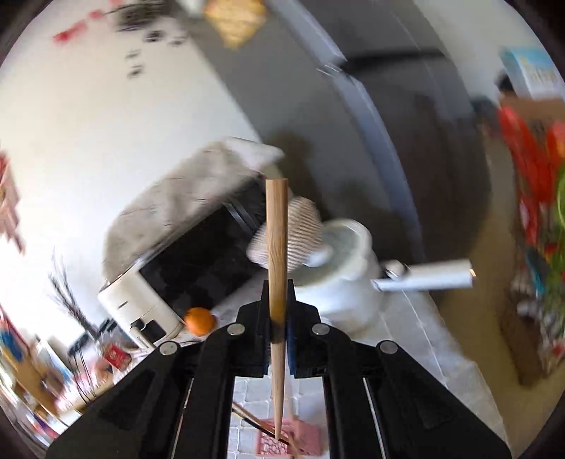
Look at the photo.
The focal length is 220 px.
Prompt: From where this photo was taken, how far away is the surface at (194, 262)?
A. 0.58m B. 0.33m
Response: A

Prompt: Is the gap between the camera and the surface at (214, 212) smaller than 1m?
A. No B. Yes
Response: B

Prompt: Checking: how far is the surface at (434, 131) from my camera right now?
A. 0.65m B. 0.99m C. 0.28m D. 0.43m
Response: D

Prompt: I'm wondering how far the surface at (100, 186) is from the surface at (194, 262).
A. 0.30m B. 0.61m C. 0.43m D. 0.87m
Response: B

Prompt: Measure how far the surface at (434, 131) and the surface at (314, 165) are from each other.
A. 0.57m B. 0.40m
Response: B

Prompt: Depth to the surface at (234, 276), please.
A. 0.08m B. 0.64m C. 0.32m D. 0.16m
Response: B

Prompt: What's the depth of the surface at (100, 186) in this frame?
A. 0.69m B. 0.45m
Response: A

